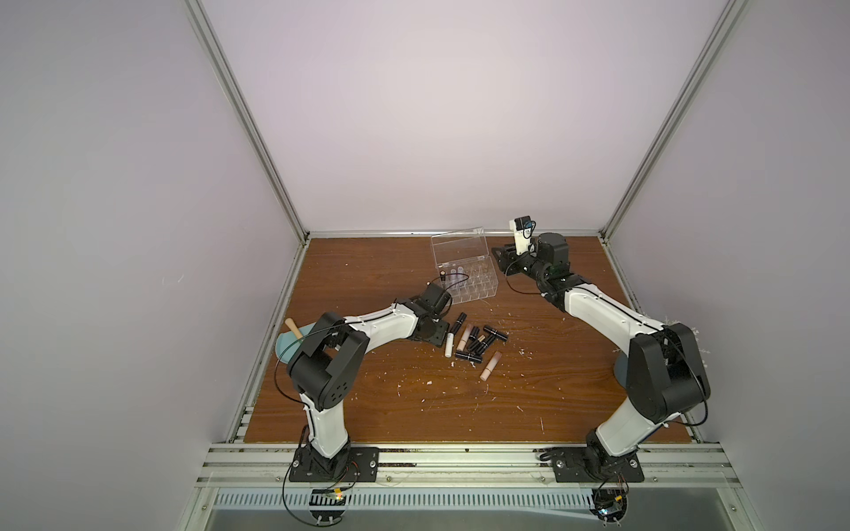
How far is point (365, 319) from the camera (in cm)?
57.4
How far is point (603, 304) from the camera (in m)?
0.580
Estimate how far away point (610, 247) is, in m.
1.263
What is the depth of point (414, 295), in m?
0.783
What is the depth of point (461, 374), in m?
0.891
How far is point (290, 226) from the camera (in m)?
1.211
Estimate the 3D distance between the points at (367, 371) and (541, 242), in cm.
57.9
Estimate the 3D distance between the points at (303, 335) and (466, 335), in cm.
49.0
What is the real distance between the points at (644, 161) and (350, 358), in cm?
105.2
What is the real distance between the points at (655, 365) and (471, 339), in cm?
53.6
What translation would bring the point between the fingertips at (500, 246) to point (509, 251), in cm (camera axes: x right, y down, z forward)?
0.2, 1.7, -10.4
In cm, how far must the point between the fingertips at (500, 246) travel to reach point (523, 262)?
12.9
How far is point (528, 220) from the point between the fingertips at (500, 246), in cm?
13.9
